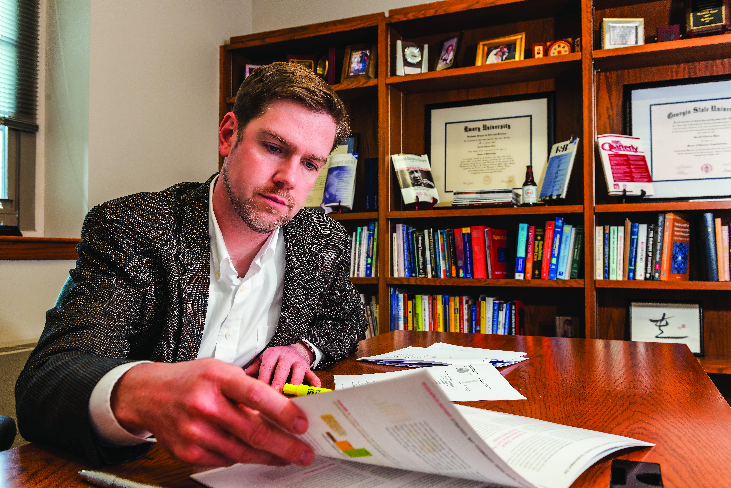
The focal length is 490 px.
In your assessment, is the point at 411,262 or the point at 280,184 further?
the point at 411,262

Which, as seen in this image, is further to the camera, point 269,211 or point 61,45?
point 61,45

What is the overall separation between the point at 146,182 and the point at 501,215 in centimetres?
177

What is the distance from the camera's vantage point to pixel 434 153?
270 cm

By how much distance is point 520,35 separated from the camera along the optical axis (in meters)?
2.40

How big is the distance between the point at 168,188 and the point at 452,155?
67.2 inches

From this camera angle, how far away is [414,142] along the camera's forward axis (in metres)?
2.76

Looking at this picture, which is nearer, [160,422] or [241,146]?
[160,422]

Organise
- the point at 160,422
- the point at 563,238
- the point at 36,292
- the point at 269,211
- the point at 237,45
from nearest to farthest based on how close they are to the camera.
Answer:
the point at 160,422 → the point at 269,211 → the point at 36,292 → the point at 563,238 → the point at 237,45

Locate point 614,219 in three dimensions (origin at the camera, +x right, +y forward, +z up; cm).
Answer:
(119, 235, 12)

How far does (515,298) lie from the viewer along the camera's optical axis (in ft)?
8.29

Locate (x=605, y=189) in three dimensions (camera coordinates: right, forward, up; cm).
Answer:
(115, 235, 26)

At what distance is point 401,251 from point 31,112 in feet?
5.84

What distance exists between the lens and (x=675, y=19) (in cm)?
229

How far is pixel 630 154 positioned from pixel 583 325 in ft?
2.66

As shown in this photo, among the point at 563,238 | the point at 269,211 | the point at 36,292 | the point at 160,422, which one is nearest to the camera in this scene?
the point at 160,422

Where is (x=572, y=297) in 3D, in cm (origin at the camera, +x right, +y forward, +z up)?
(101, 241, -26)

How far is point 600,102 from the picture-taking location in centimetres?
239

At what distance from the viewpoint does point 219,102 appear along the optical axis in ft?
9.70

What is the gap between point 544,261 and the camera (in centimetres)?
226

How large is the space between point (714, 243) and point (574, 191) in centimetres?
63

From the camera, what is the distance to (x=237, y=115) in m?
1.17

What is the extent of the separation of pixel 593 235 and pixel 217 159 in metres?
2.10
